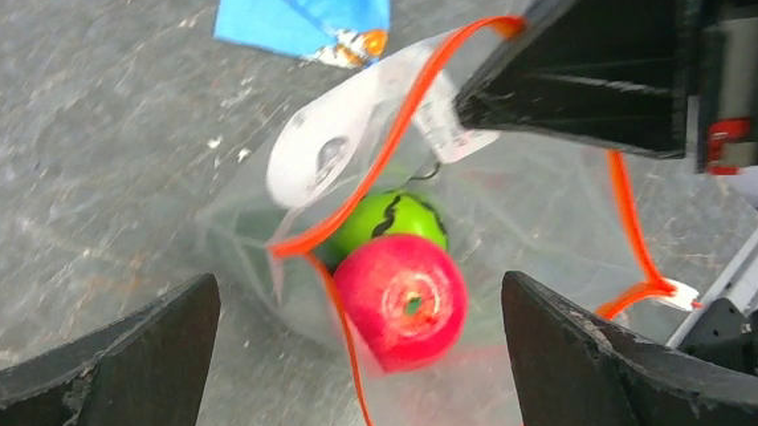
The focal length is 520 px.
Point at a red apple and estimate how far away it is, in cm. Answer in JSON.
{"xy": [400, 284], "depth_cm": 27.2}
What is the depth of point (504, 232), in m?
0.476
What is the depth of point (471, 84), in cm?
18.7
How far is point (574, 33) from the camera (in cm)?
15.2
